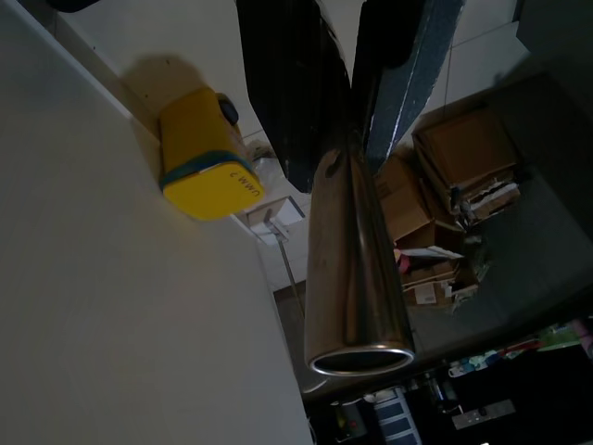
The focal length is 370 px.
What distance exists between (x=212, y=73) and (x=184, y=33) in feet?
0.415

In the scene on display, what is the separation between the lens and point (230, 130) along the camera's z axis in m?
0.993

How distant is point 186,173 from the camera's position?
88.0cm

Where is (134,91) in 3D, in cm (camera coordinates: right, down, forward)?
(-42.3, -36.7, 95.4)

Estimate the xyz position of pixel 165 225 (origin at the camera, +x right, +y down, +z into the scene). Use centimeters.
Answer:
(-32.2, -1.5, 89.8)

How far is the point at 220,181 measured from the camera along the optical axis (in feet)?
3.023

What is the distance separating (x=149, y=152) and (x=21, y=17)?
35.5 cm

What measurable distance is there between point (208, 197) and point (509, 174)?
1046 mm

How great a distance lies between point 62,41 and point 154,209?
38.8 centimetres

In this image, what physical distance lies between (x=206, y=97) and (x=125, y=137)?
24.6 centimetres

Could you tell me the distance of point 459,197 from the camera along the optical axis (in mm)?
1366

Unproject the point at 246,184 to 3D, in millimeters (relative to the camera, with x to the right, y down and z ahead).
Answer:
(-133, -124, 973)

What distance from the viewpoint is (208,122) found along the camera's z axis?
938mm

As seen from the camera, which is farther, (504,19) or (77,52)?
(504,19)

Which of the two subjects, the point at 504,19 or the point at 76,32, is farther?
the point at 504,19

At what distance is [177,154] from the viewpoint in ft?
3.034

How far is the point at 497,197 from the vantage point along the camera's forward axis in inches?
52.43

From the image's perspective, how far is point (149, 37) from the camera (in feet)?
2.828

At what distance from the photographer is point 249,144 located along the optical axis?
49.39 inches

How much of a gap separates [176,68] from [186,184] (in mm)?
311
